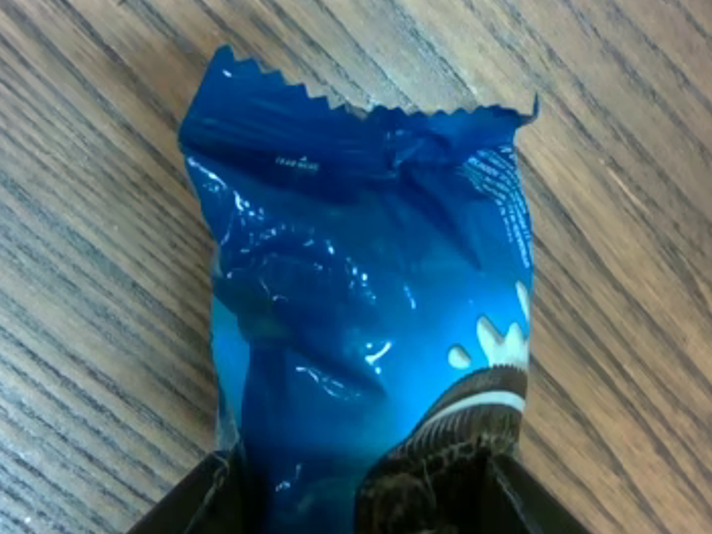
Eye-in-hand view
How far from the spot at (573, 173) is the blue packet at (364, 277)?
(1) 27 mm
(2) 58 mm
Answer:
2
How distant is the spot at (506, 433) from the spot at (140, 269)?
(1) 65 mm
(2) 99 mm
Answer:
1
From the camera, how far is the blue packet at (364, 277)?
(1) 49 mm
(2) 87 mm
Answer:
2
